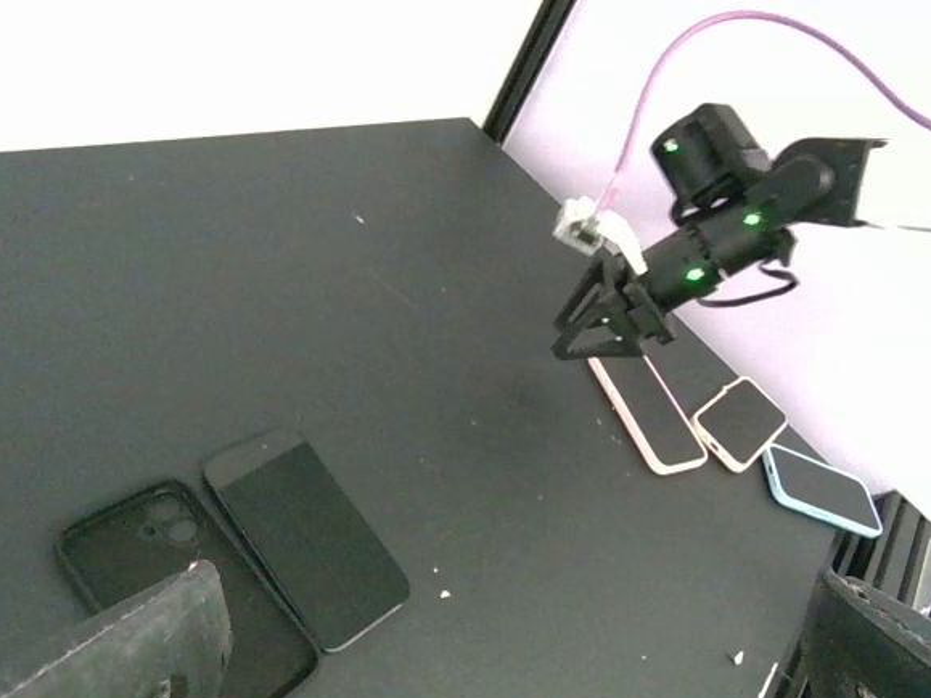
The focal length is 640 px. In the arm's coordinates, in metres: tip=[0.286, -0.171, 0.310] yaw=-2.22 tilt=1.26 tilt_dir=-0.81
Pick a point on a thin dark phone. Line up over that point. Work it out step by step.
Thin dark phone: pixel (137, 542)
Going straight down, the gripper lands: below the picture
Gap right in the picture: about -0.100 m
Gap up in the picture: about 0.141 m
Picture right, in the arm's axes = (cos(yaw), sin(yaw)) = (cos(-2.22), sin(-2.22)) = (-0.605, -0.797)
Picture up, in the arm's axes = (-sin(yaw), cos(yaw)) = (0.797, -0.605)
Move = gap right * picture right + gap up * picture up = -0.100 * (-0.605, -0.797) + 0.141 * (0.797, -0.605) = (0.173, -0.006) m
Target = tip + move = (0.286, -0.171) + (0.173, -0.006) = (0.459, -0.177) m
Distance to move = sqrt(0.173^2 + (-0.006)^2) = 0.173 m
Lined up to begin with (within 0.02 m)? 0.173 >= 0.02, so no
